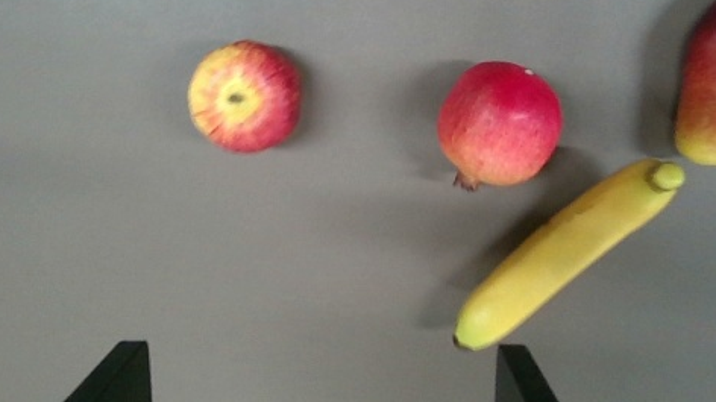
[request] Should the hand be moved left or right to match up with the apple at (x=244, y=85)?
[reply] Left, that's it.
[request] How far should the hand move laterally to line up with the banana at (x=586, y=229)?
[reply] Approximately 16cm right.
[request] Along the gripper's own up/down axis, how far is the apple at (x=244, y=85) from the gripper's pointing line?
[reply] The apple at (x=244, y=85) is 9cm up.
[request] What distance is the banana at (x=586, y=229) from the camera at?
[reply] 40cm.
